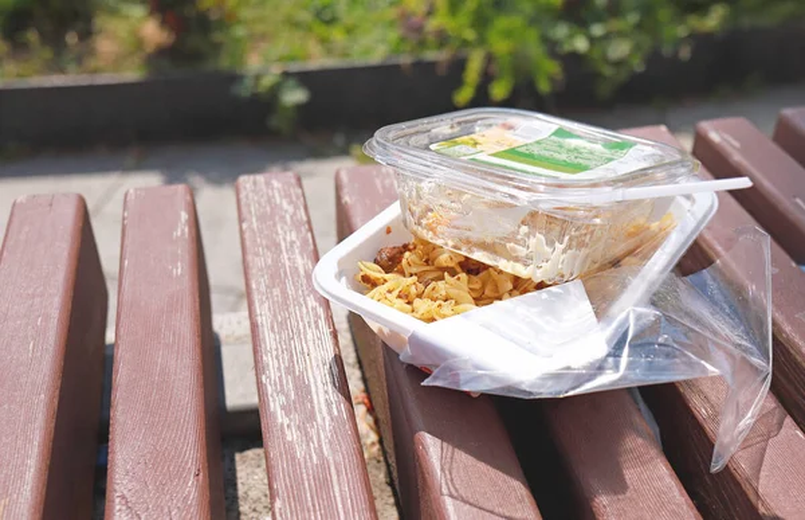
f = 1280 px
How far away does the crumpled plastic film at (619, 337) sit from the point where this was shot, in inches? 21.8 inches
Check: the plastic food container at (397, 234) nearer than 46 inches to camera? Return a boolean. True
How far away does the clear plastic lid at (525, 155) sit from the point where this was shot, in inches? 23.8 inches
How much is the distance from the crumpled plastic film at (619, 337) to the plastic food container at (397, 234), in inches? 5.4 inches
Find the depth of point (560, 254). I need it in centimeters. 57.5 centimeters
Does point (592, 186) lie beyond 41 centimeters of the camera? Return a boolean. True
